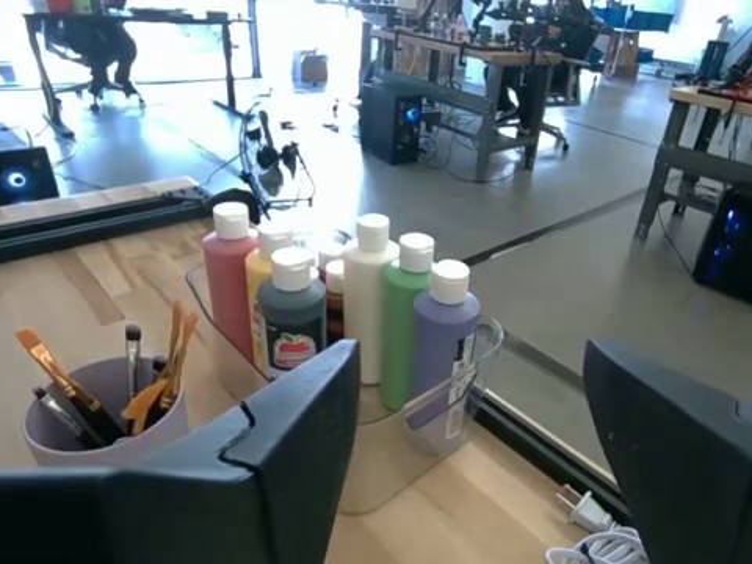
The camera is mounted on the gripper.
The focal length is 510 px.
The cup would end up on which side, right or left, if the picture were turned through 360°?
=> left
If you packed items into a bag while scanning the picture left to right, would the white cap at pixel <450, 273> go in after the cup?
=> yes
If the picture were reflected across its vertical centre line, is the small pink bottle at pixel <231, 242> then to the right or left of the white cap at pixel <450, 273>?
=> right
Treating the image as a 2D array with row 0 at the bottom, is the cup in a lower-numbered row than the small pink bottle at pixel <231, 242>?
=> yes
